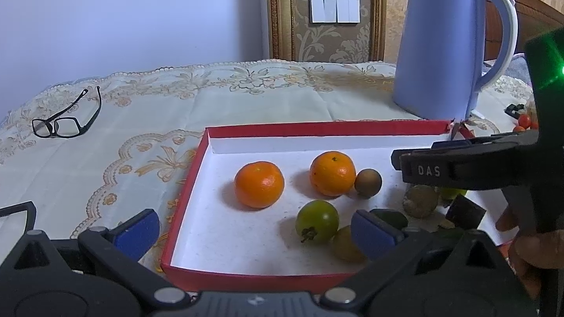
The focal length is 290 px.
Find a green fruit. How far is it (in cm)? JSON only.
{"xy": [318, 221], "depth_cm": 20.4}
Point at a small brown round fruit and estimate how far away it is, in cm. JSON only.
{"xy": [368, 183], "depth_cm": 25.1}
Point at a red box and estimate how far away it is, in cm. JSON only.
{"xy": [186, 195], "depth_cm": 23.9}
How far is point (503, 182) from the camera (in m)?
0.108
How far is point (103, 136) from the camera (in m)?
0.390
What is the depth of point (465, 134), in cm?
28.9
